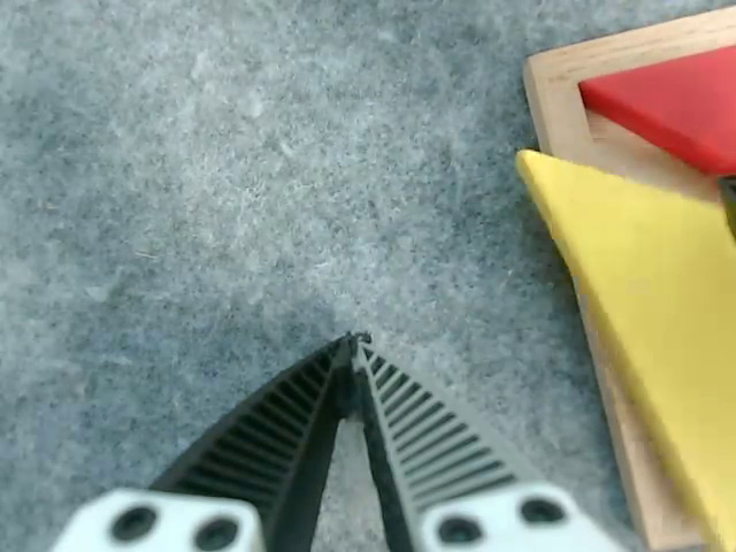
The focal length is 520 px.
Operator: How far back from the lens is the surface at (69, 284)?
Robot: 5.6in
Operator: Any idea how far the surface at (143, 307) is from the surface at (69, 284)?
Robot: 0.9in
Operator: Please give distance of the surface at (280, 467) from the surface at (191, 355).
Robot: 2.6in
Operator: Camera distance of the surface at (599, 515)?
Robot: 5.0in
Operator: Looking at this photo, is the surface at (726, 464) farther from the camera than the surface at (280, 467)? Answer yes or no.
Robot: yes
